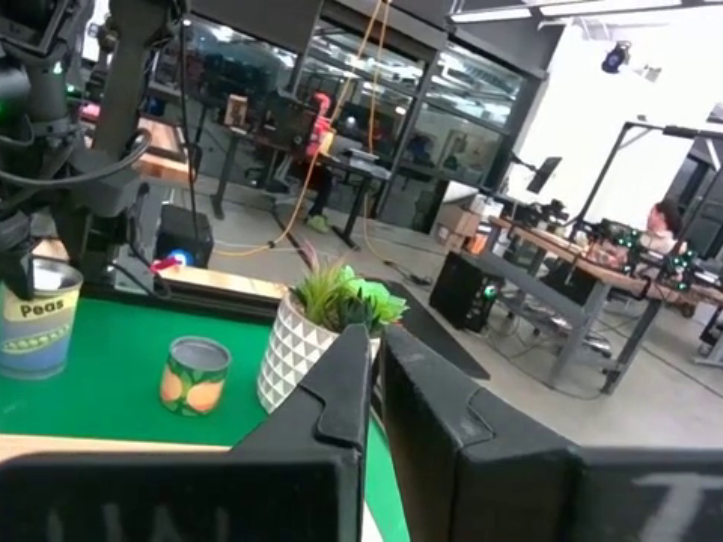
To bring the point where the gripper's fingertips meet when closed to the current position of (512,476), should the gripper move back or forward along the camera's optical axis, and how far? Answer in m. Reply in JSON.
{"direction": "back", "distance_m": 0.063}

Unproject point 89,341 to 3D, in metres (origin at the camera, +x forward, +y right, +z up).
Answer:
(0.539, -0.309, -0.080)

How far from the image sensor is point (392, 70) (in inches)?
184.51

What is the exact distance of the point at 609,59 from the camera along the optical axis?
5.05 m

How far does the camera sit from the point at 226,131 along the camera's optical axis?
4.21 m

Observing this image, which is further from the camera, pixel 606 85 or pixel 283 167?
pixel 606 85

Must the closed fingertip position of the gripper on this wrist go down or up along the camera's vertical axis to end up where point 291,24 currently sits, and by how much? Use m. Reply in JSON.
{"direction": "up", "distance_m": 2.084}

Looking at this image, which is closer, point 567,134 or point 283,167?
point 283,167

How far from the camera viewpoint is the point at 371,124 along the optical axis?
476.0 centimetres

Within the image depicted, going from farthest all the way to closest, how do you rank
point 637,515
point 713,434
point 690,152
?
point 690,152 > point 713,434 > point 637,515

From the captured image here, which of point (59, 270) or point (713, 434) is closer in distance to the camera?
point (59, 270)

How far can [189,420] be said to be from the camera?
480mm

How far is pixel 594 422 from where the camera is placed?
2.91m

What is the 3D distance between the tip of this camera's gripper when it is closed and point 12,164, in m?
0.39

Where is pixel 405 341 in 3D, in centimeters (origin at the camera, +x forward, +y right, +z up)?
(9.6, 0.8, -1.4)

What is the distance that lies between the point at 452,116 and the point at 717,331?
3500 mm

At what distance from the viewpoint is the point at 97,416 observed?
43.8 cm

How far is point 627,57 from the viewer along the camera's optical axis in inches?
196.69

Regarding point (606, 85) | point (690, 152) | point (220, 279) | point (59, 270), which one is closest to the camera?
point (59, 270)

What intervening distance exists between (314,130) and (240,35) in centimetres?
102.4

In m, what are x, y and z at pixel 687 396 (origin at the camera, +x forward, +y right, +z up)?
(3.935, 2.550, -0.985)

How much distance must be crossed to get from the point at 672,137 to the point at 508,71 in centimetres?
199.0

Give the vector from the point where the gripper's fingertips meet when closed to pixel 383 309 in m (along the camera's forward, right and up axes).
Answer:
(0.421, 0.018, -0.023)

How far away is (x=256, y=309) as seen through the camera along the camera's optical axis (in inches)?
29.24

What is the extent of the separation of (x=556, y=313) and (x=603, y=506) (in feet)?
11.83

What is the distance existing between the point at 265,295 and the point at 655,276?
3088mm

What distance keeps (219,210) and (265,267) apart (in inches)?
45.86
